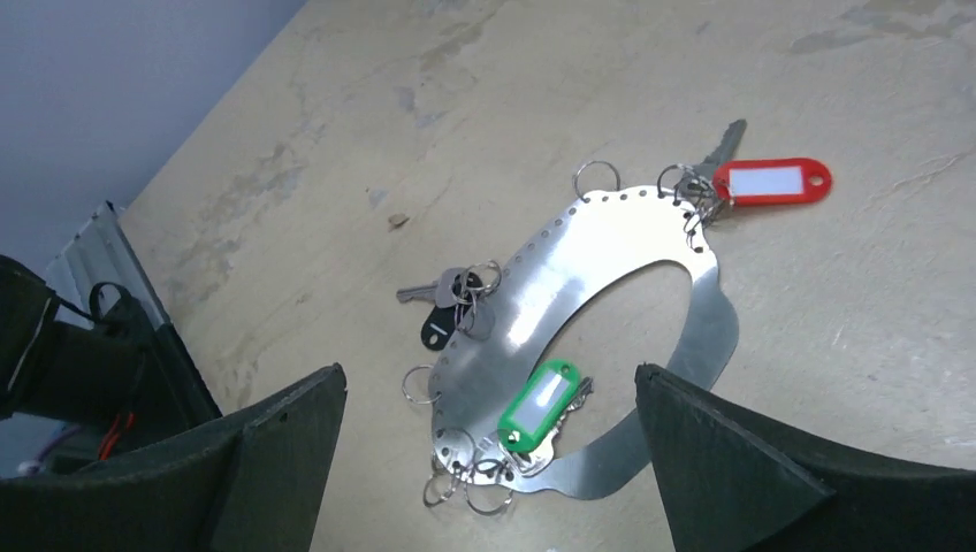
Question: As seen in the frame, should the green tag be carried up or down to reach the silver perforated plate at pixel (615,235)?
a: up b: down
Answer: a

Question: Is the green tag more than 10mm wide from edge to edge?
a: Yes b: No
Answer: a

